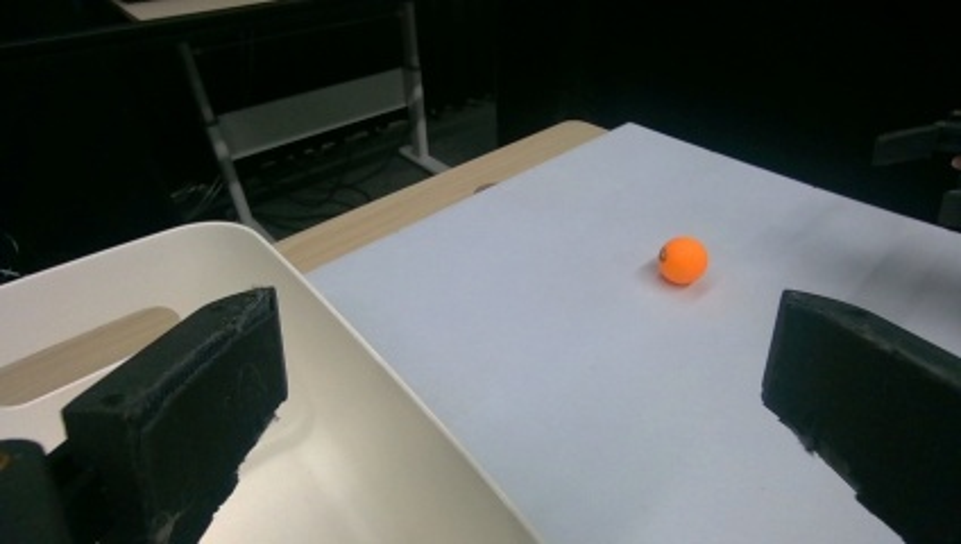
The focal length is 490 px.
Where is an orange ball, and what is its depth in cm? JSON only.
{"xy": [683, 259], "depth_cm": 41.2}
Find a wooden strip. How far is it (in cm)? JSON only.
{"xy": [75, 357], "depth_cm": 40.8}
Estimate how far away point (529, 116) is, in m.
1.503
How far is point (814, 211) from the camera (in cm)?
52.2
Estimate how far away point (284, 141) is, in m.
1.850
